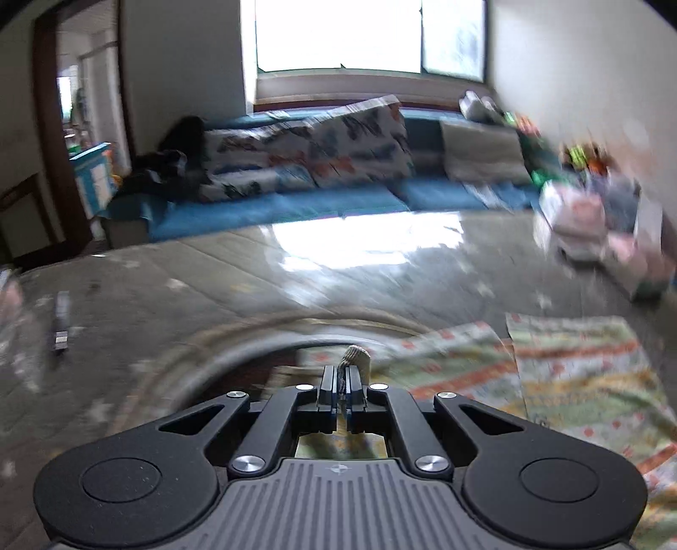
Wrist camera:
sensor-to-spot at (82, 258) distance: 39.0 centimeters.
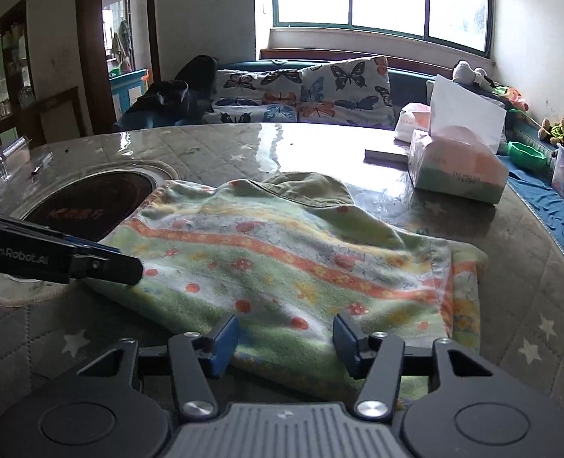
sensor-to-spot at (508, 113) distance: 155.2 centimeters.
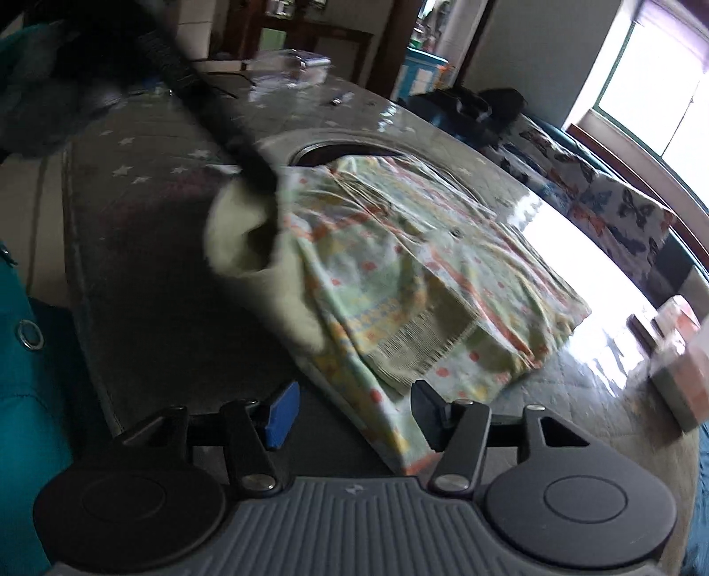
sensor-to-spot at (376, 84) distance: 244.9 centimeters.
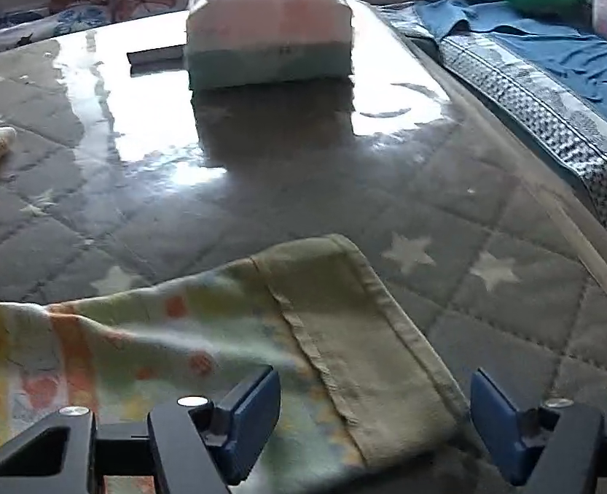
sensor-to-spot at (463, 410) distance: 16.8 centimeters.
